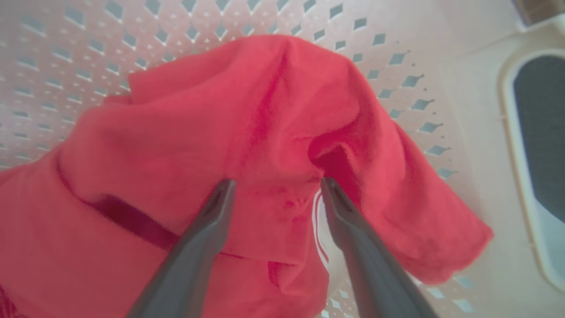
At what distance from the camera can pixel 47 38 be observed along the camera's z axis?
86 mm

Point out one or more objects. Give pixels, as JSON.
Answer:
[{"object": "red garment", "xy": [220, 123]}, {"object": "basket", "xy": [463, 111]}]
